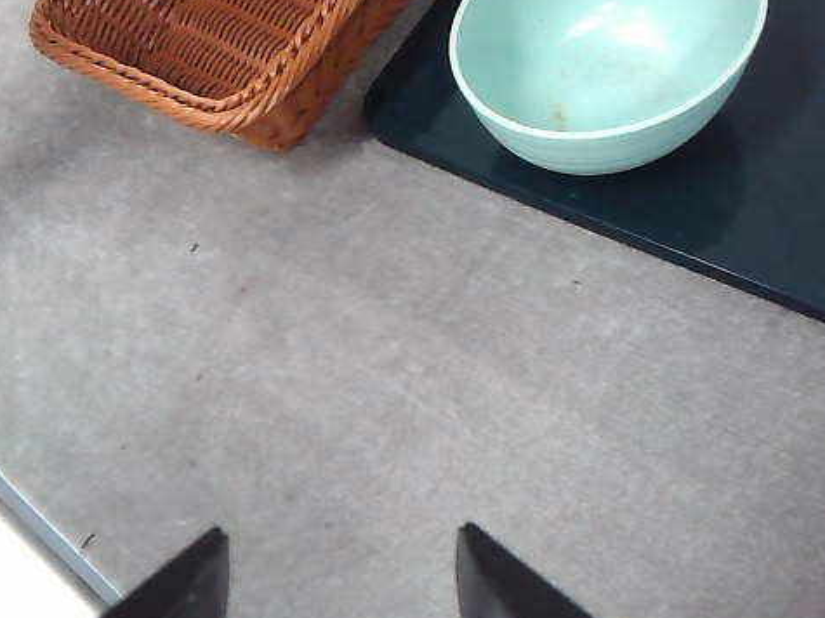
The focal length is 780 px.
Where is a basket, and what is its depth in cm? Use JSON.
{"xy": [230, 40], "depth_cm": 45.5}
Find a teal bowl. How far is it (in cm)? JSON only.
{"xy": [593, 58], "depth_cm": 36.7}
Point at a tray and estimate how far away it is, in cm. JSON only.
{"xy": [763, 205], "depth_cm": 31.6}
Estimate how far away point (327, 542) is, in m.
0.324
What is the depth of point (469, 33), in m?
0.338
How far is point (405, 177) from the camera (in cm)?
38.8
